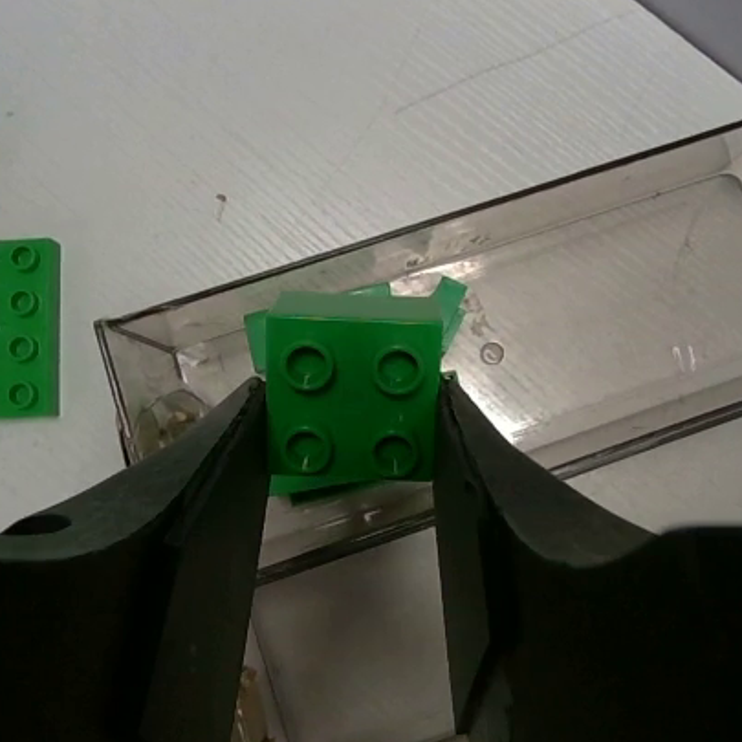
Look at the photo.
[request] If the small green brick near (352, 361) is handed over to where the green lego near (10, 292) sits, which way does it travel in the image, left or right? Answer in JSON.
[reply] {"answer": "left"}
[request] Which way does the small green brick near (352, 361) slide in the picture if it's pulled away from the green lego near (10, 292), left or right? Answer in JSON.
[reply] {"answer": "right"}
